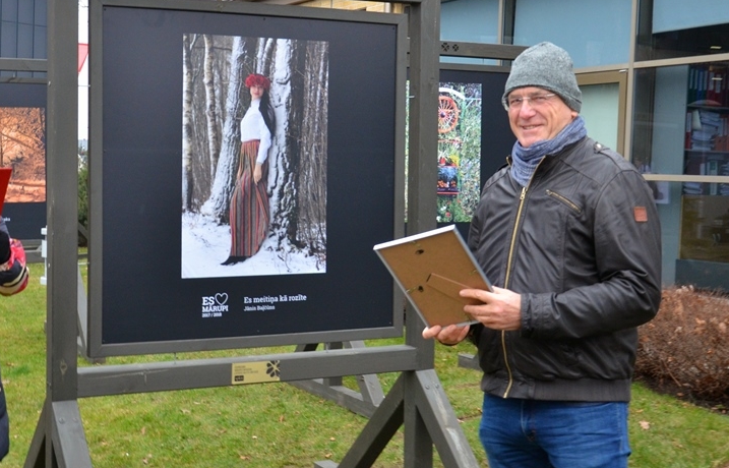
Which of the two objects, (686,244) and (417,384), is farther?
(686,244)

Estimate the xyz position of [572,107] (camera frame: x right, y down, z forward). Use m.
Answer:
(0.65, -0.40, 3.07)

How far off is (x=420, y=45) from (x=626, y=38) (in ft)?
25.4

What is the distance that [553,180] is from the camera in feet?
9.85

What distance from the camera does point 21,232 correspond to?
40.2 feet

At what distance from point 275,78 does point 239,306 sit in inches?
39.6

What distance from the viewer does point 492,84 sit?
8.28m

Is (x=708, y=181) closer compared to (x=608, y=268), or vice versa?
(x=608, y=268)

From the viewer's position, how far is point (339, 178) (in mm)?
4405

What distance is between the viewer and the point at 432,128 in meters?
4.61

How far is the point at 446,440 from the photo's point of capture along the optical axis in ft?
14.2

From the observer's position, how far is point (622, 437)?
118 inches

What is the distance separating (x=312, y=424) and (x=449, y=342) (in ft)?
13.0

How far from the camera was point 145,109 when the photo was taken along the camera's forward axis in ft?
12.8

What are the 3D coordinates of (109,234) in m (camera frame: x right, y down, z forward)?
(-1.03, 0.00, 3.87)

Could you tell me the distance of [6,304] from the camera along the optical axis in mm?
12075

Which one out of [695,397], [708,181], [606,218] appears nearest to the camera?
[606,218]

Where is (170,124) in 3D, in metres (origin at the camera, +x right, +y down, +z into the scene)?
(-0.80, -0.45, 3.97)

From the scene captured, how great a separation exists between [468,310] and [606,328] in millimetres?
396

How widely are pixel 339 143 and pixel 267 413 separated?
335cm

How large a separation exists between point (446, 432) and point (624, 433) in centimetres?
144

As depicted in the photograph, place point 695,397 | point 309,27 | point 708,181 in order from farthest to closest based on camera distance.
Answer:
point 708,181 → point 695,397 → point 309,27

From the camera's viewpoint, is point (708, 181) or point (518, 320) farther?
point (708, 181)
